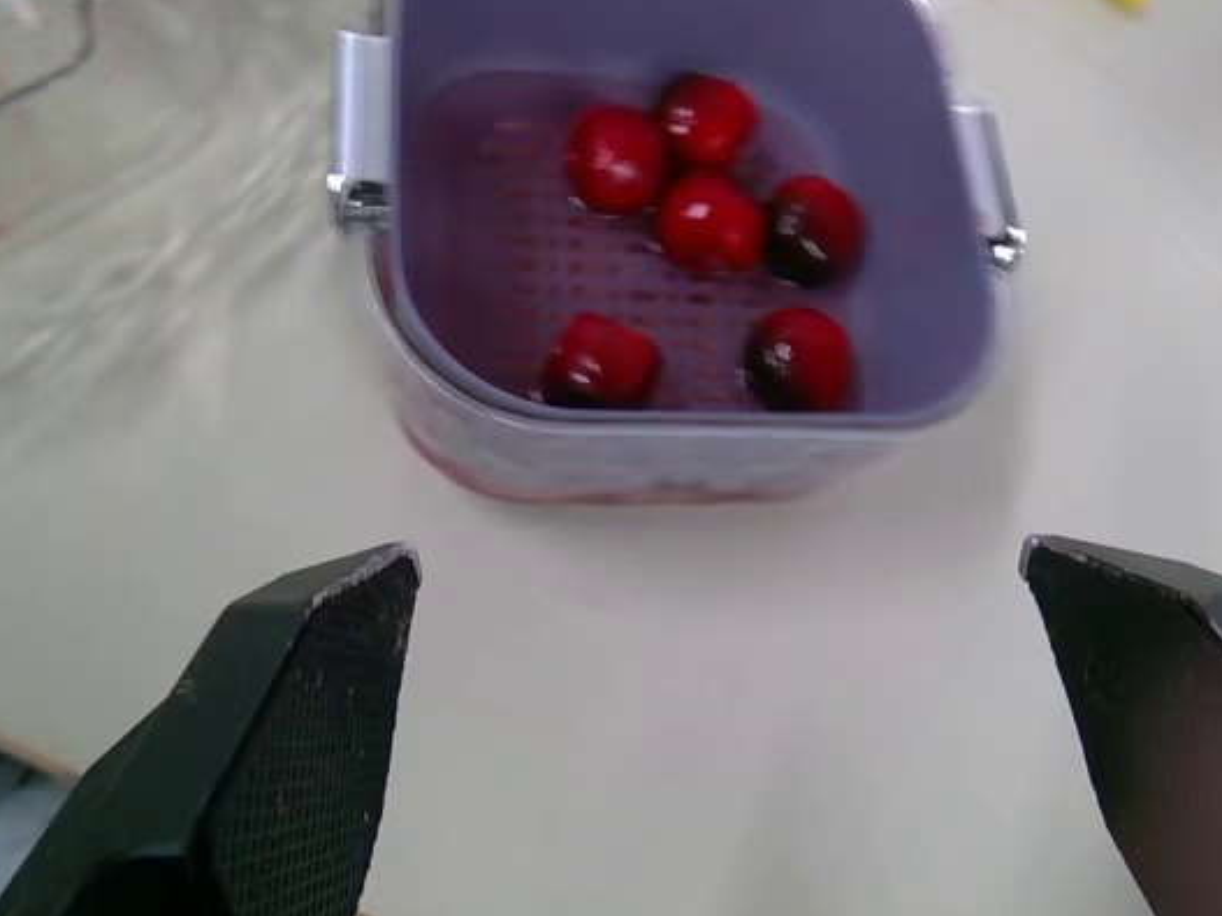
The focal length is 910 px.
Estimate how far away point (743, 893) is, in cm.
23.9
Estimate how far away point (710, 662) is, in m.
0.250
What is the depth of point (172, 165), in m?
0.256
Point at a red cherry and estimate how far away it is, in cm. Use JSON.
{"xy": [613, 158], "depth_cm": 25.2}
